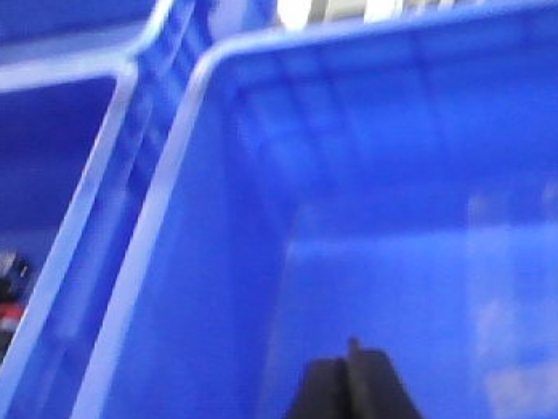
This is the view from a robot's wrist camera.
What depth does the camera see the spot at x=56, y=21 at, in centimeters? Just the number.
94.6
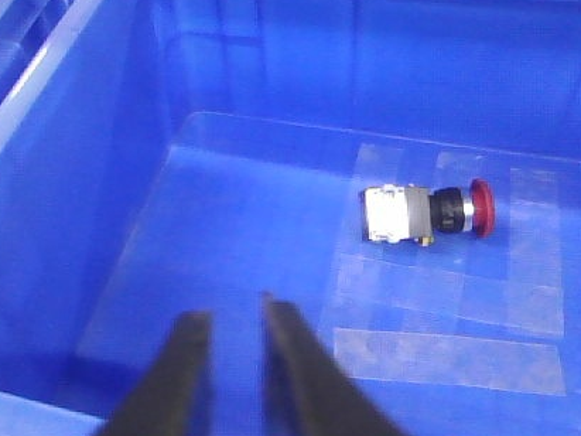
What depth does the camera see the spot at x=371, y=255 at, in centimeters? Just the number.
46.6
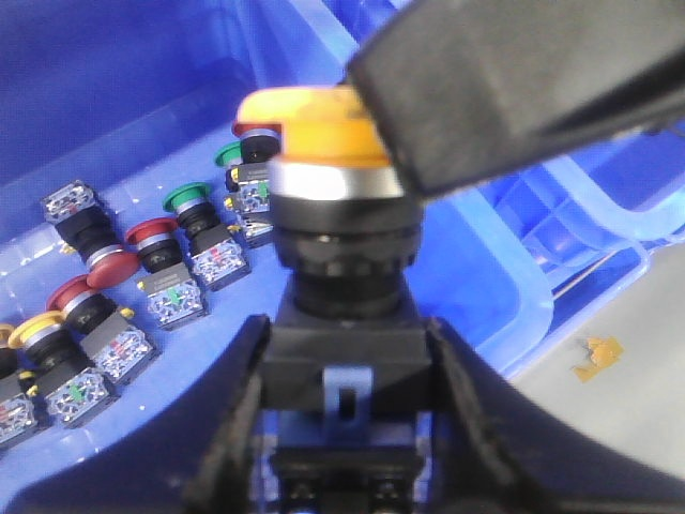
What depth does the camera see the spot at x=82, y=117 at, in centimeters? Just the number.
40.3
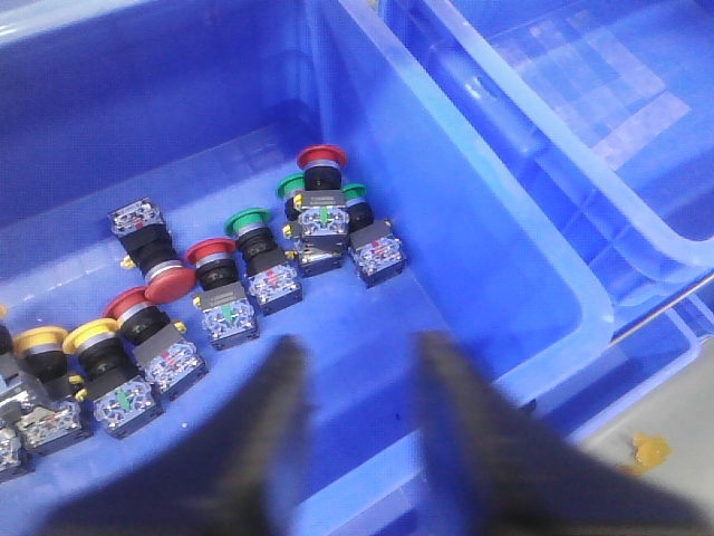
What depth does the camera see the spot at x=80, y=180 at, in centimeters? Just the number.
43.1
